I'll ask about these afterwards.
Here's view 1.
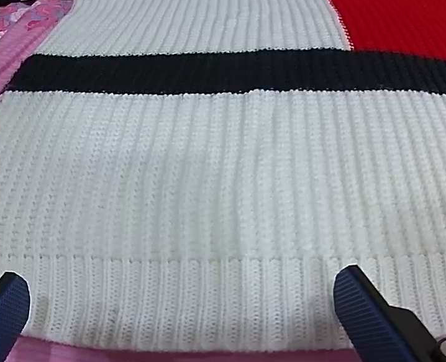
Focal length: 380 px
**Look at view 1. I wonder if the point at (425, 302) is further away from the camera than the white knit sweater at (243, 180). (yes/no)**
no

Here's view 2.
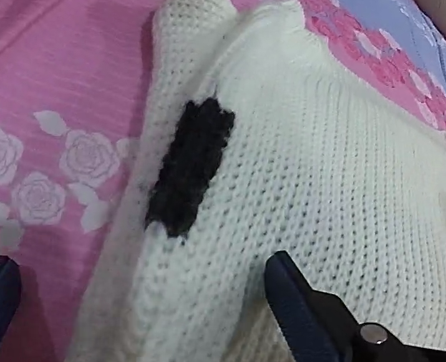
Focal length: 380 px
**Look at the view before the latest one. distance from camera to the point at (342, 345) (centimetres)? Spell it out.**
thirteen centimetres

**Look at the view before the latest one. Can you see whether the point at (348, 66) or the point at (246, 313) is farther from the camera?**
the point at (348, 66)

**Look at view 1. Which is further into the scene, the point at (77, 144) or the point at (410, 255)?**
the point at (77, 144)

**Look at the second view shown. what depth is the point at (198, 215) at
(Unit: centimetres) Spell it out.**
twelve centimetres

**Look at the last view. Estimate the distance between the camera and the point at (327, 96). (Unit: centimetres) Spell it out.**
twenty centimetres

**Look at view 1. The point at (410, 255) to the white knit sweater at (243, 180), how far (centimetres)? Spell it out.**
eight centimetres

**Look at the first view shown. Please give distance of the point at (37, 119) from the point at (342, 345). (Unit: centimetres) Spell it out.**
twenty centimetres

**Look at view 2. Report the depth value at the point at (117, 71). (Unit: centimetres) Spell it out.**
eighteen centimetres

